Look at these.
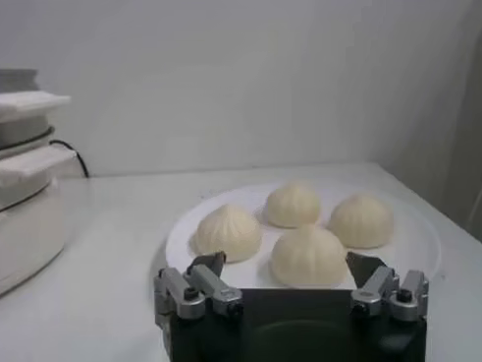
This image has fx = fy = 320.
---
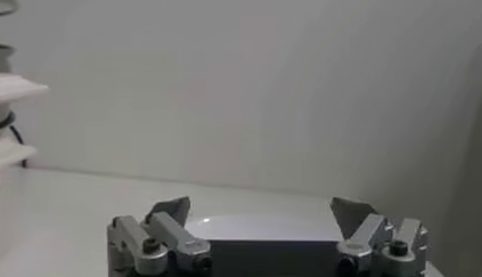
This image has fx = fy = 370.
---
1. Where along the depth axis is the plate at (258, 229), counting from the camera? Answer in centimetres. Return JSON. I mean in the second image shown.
{"answer_cm": 52.2}
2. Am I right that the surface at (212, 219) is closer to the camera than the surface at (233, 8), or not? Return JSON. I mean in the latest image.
{"answer": true}
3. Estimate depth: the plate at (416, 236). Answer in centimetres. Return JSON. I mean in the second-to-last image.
{"answer_cm": 37.6}
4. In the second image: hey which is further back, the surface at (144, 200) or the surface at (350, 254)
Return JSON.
{"answer": "surface at (144, 200)"}
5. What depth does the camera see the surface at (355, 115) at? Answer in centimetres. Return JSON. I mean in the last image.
{"answer_cm": 69.4}
